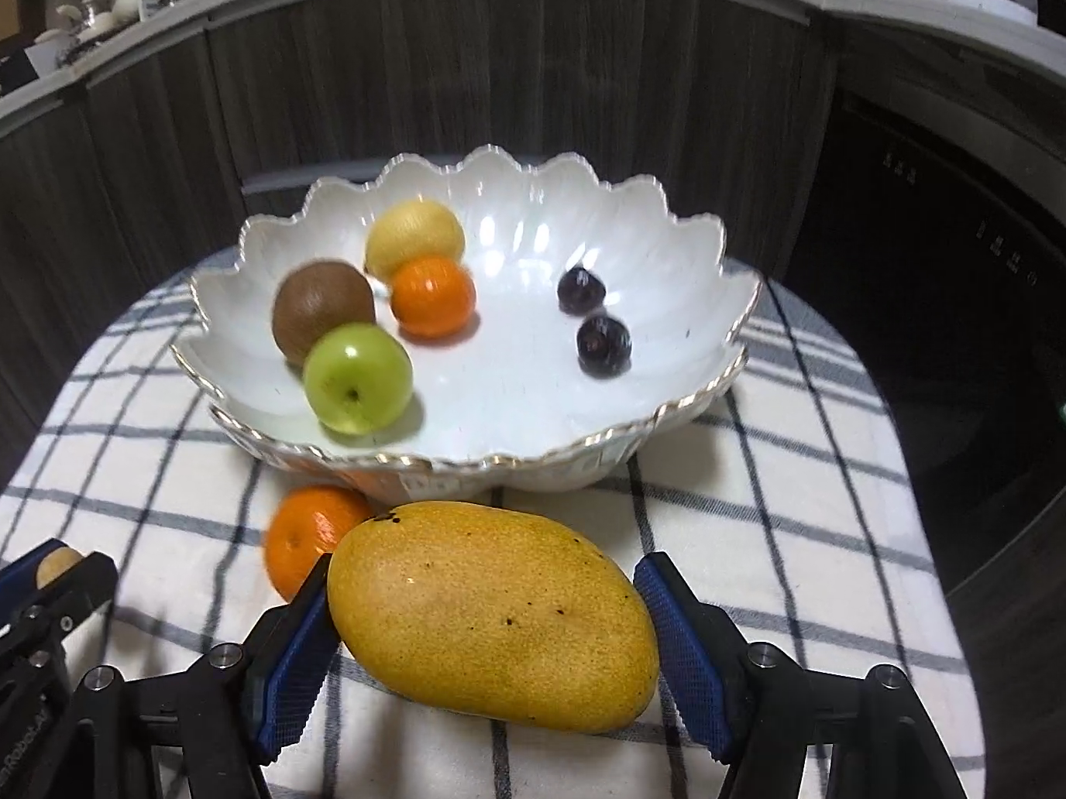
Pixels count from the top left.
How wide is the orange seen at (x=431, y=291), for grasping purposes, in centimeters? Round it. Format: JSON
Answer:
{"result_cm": 4}
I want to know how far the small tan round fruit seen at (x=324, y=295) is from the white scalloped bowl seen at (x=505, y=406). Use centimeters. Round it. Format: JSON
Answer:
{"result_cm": 10}
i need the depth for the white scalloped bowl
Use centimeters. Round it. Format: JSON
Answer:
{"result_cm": 23}
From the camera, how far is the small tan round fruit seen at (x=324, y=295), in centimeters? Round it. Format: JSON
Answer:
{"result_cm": 22}
